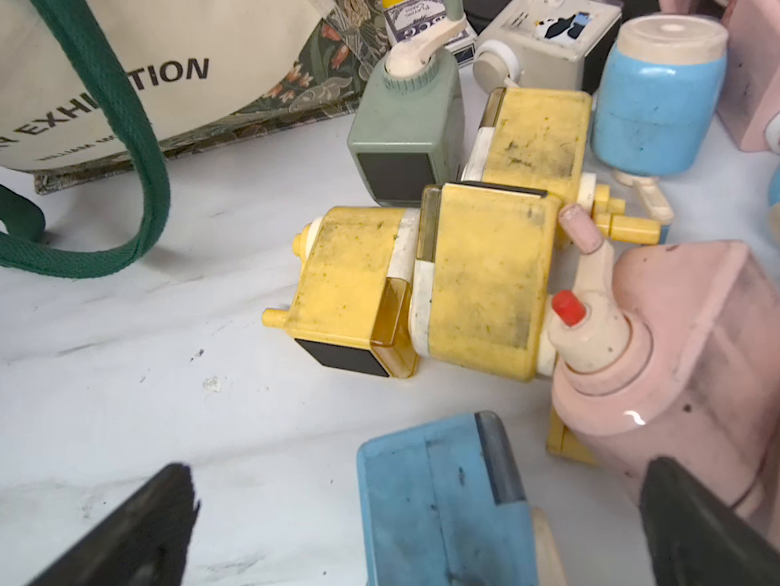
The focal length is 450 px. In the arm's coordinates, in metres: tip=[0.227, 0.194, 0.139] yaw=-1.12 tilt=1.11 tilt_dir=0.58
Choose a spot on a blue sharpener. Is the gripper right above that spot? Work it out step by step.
Blue sharpener: at (443, 539)
Going straight down, the gripper lands at: (462, 532)
Error right in the image ≈ -0.007 m
Error up in the image ≈ -0.002 m
Image right, in the arm's axes = (cos(yaw), sin(yaw)) = (cos(-1.12), sin(-1.12)) = (0.436, -0.900)
Image up, in the arm's axes = (-sin(yaw), cos(yaw)) = (0.900, 0.436)
Move = error right × image right + error up × image up = -0.007 × (0.436, -0.900) + (-0.002) × (0.900, 0.436) = (-0.005, 0.005) m
New position = tip + move = (0.227, 0.194) + (-0.005, 0.005) = (0.222, 0.199) m
Distance to move = √((-0.005)² + 0.005²) = 0.007 m
Lined up (within 0.02 m)? 0.007 < 0.02, so yes
